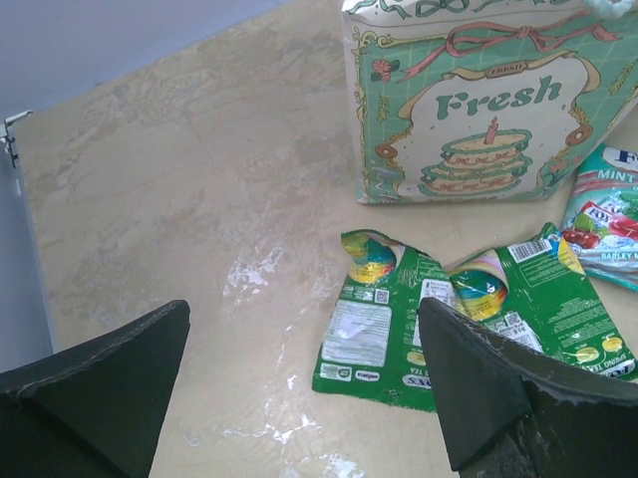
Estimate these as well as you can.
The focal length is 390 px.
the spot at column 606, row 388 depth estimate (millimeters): 64
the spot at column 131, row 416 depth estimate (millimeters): 102
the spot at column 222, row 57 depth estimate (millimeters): 521
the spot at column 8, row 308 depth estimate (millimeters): 416
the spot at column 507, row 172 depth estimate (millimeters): 335
